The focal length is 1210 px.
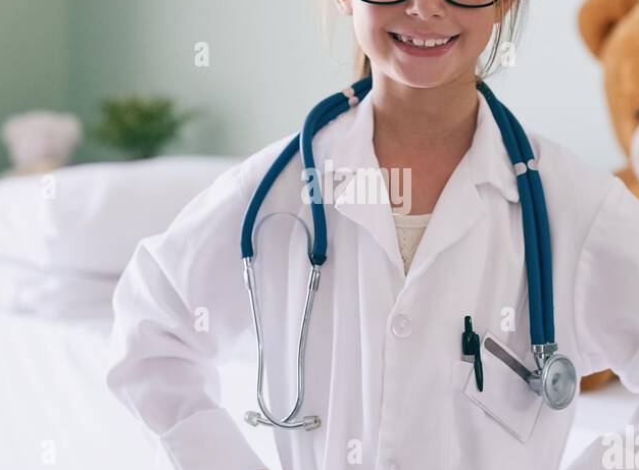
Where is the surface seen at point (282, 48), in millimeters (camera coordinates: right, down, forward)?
(-70, -352, 2282)

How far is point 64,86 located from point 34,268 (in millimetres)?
1064

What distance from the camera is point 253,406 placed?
1354 millimetres

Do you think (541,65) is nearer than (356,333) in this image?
No

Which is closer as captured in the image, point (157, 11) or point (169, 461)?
point (169, 461)

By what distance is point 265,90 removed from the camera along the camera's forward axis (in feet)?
7.66

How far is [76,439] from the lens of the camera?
164 centimetres

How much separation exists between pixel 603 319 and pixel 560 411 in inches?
3.2

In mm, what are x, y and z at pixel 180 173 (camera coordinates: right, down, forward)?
(-216, -95, 1884)

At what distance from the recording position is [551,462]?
37.9 inches

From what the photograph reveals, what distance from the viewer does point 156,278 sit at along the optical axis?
102 centimetres

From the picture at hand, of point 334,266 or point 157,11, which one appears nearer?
point 334,266

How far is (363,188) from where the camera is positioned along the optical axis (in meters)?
0.94

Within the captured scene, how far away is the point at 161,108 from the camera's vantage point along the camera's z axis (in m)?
2.45

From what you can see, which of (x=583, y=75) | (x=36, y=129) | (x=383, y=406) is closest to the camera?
(x=383, y=406)

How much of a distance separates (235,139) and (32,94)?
0.60 meters

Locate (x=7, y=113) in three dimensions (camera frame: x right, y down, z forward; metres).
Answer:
(-0.70, -0.27, 2.75)

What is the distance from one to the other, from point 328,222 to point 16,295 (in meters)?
1.00

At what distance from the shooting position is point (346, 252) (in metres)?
0.94

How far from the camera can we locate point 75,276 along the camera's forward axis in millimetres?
1814

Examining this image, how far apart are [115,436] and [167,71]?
1204 mm

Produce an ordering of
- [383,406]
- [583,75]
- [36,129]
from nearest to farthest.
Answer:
[383,406]
[583,75]
[36,129]

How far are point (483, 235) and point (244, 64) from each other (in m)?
1.51
